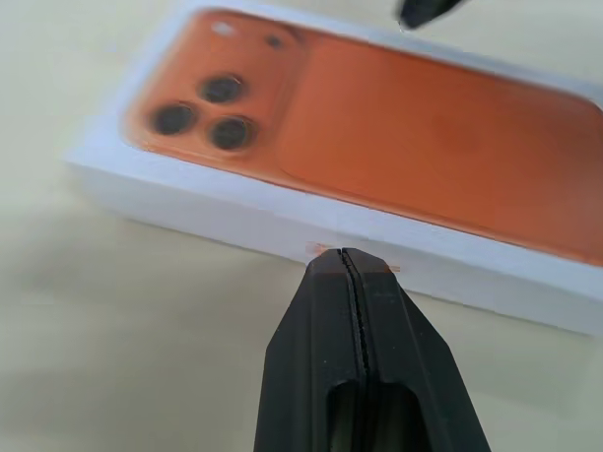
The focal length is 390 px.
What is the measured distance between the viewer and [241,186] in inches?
3.96

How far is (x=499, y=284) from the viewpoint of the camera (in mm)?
96

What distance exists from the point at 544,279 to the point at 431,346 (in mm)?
47

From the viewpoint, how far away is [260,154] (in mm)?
105

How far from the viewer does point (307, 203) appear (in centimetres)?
9.8

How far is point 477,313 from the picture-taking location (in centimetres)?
11.5

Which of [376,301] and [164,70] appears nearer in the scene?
[376,301]

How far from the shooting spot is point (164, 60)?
12.0 cm

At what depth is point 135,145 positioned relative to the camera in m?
0.10

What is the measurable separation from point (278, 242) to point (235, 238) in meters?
0.01

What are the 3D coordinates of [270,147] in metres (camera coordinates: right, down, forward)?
(-0.008, -0.021, 0.106)

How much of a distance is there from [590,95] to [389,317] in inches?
4.73

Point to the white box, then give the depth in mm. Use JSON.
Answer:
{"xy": [285, 231], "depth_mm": 104}

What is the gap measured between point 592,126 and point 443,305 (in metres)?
0.07

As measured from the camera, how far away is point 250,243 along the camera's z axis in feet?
0.38

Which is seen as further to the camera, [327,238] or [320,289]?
[327,238]

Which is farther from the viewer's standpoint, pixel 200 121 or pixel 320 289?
pixel 200 121

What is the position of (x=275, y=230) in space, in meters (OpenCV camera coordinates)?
(-0.007, 0.001, 0.105)
